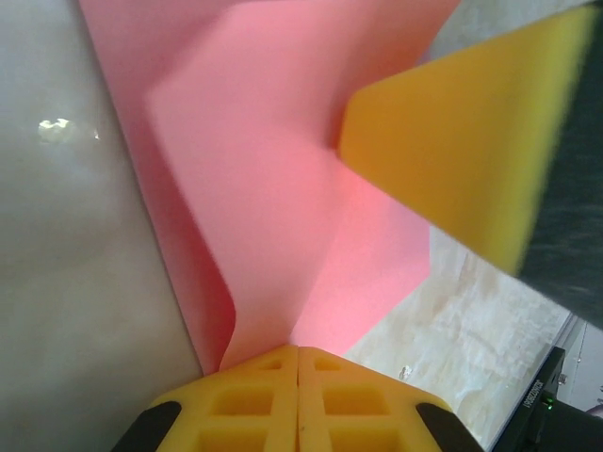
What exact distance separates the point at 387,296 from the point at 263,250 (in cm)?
6.0

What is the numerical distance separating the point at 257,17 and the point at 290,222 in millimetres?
42

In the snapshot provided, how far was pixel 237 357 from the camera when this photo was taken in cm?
8.3

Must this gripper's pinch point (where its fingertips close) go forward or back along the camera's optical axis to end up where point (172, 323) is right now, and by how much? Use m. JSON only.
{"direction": "back", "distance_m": 0.024}

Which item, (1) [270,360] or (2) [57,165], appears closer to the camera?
(2) [57,165]

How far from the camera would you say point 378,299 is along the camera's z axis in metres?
0.120

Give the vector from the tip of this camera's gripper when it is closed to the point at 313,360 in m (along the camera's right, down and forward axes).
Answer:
(0.003, -0.006, -0.013)

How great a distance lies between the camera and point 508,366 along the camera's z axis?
0.268 metres

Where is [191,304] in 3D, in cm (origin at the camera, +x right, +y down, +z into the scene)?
(-2.0, 1.5, 7.2)

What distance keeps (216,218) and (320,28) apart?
4.7 centimetres

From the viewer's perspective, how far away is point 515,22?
0.153 meters

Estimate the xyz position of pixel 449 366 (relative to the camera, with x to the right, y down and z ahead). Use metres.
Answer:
(0.076, 0.068, 0.181)

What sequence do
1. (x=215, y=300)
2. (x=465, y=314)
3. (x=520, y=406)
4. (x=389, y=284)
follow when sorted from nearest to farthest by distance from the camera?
(x=215, y=300), (x=389, y=284), (x=465, y=314), (x=520, y=406)

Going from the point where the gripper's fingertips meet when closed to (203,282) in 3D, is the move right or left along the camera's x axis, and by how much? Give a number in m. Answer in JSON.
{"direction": "left", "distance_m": 0.019}

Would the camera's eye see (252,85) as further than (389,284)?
No

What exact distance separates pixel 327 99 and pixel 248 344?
2.32 inches

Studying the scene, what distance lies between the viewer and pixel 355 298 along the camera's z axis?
0.111m

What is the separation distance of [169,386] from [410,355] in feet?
0.340

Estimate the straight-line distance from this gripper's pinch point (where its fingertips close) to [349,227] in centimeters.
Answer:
3.8

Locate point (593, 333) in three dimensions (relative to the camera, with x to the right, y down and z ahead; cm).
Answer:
(46.4, 16.3, 57.2)

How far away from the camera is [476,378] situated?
0.712 ft

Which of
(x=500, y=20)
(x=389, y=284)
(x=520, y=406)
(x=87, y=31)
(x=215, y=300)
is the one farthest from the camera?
(x=520, y=406)

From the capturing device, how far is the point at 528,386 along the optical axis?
1.116 ft

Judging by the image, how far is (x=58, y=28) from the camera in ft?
0.160

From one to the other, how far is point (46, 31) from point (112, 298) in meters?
0.040

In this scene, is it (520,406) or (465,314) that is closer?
(465,314)

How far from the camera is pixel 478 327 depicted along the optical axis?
0.199 m
